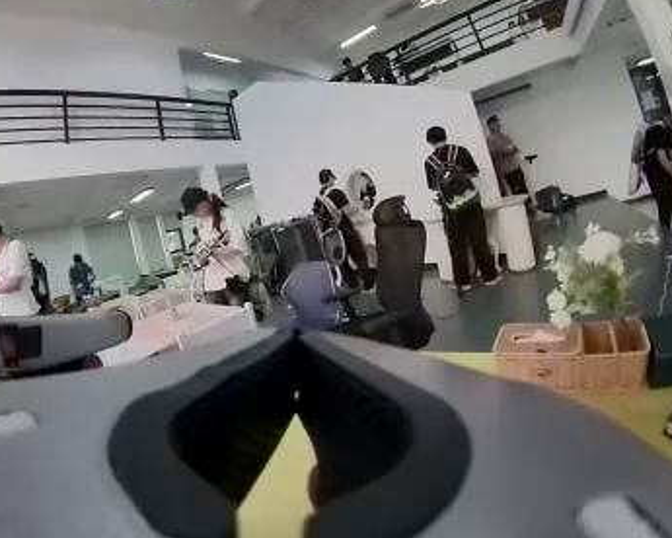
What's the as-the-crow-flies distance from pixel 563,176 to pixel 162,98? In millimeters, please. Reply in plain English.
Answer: The direct distance between pixel 563,176 and pixel 162,98 works out to 7197mm.
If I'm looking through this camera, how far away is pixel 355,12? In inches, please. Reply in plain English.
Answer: The estimated depth of pixel 355,12 from the camera is 228.4in.
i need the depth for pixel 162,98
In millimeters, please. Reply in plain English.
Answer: In camera coordinates, pixel 162,98 has a depth of 3769mm.
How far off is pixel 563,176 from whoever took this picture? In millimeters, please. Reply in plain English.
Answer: The camera sees pixel 563,176 at a depth of 4544mm.
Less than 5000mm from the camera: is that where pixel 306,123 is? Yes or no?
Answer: Yes.
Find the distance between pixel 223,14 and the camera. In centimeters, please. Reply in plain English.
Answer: Pixel 223,14 has a depth from the camera of 443.5cm.
